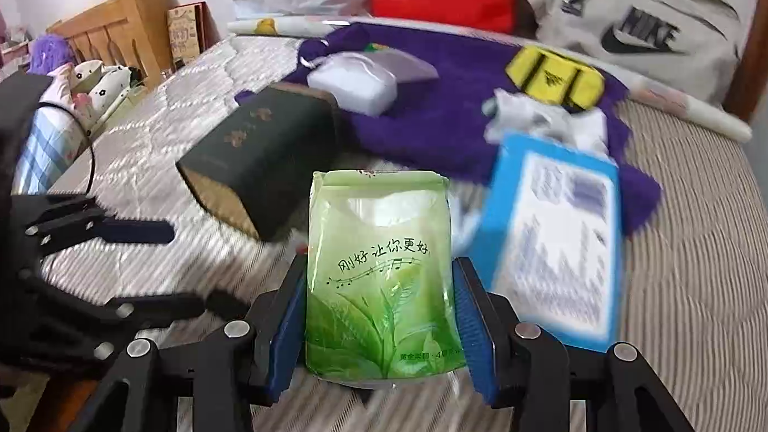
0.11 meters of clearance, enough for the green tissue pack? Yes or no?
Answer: yes
